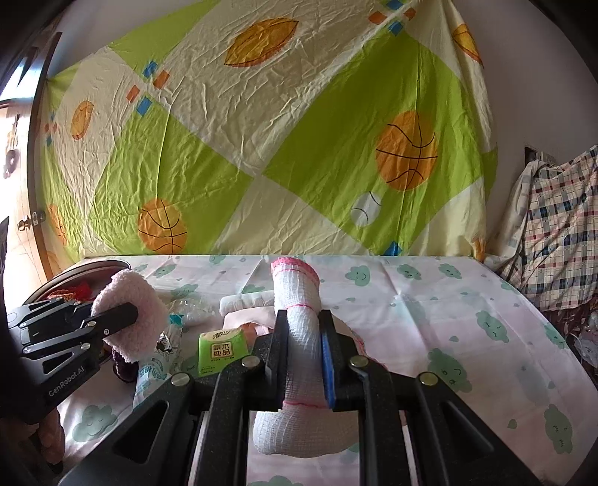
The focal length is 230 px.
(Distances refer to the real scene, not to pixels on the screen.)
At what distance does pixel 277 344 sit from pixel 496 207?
577 mm

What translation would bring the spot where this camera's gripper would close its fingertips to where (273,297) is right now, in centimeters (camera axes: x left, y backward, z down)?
(3.7, -15.6, 1.4)

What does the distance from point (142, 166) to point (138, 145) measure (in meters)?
0.05

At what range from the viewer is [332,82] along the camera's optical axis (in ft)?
1.08

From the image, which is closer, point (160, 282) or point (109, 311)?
point (109, 311)

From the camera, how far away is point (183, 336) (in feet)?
0.82

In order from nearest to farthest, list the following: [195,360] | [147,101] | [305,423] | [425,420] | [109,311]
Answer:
[425,420], [305,423], [109,311], [195,360], [147,101]

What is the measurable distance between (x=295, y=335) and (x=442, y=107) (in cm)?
50.0

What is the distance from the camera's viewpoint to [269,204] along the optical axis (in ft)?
1.48

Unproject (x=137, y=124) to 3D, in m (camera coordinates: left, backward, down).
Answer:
(0.376, -0.357, -0.305)

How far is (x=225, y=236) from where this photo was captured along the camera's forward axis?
0.49 meters

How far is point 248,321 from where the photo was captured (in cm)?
23.9

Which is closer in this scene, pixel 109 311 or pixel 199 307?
pixel 109 311

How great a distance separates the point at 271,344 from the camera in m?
0.09

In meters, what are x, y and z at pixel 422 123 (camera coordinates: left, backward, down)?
(-0.237, -0.350, -0.264)

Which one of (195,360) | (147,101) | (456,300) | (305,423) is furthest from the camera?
(147,101)

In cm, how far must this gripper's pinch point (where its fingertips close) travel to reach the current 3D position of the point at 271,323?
11.3

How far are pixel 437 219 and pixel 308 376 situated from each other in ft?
1.50

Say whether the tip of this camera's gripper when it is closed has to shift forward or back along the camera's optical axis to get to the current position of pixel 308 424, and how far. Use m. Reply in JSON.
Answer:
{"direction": "back", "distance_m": 0.047}

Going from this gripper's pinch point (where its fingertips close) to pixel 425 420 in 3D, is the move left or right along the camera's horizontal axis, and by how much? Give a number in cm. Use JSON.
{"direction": "right", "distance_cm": 3.6}

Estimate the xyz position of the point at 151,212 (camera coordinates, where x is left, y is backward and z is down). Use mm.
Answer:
(349, -445, -104)

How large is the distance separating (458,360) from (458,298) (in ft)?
0.46

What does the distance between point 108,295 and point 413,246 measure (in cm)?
51.3

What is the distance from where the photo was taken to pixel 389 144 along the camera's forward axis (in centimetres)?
38.1

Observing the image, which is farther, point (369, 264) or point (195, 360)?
point (369, 264)

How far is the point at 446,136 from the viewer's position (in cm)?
34.8

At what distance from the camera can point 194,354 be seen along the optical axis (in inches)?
8.76
